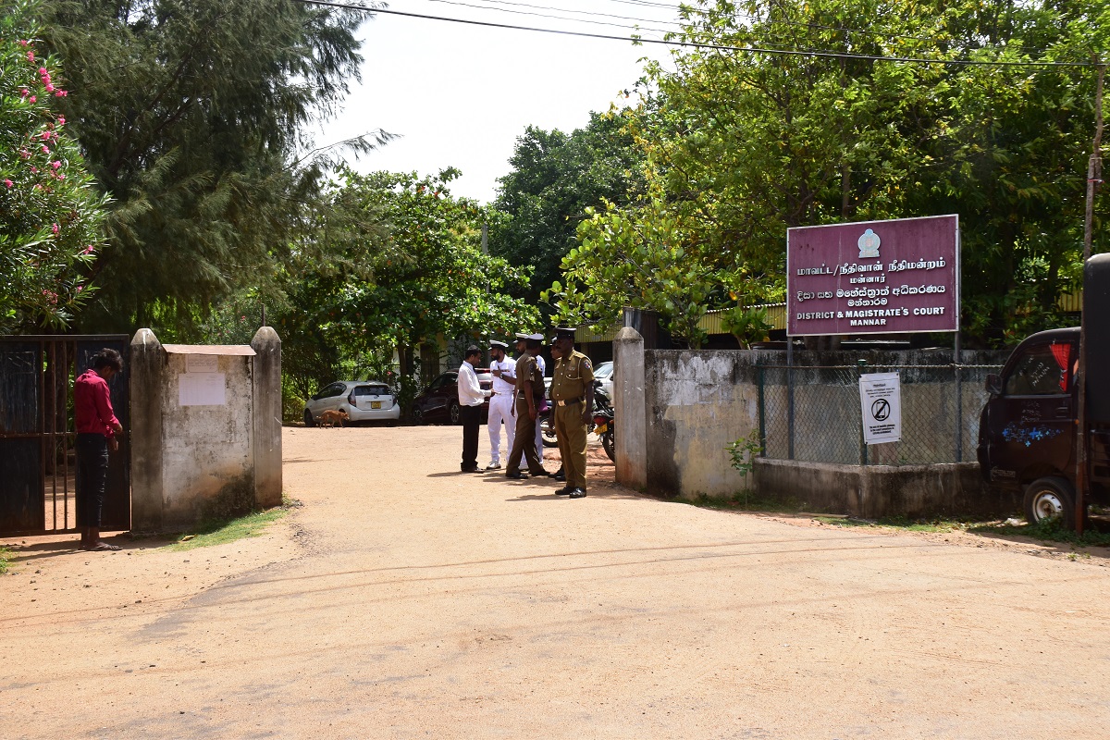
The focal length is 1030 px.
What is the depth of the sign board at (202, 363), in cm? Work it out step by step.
Endpoints: (186, 363), (218, 363)
Physical size ≈ 31.5 cm
Apparent size = 218 - 186 = 32 px
Depth = focal length · physical size / apparent size = 1030 · 31.5 / 32 = 1013.9 cm
